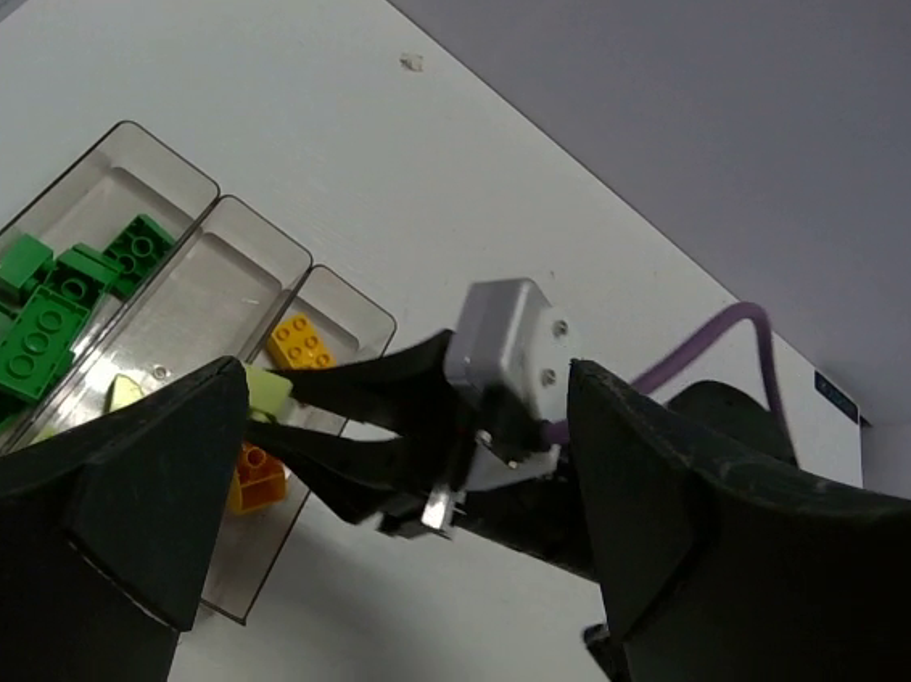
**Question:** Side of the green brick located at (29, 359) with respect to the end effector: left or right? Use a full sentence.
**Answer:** The side of the gripper that the green brick located at (29, 359) is on is the left.

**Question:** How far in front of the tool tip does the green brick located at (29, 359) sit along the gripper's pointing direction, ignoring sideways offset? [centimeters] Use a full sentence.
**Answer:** Along the tool axis, the green brick located at (29, 359) sits beyond the tool tip by 11.4 centimeters.

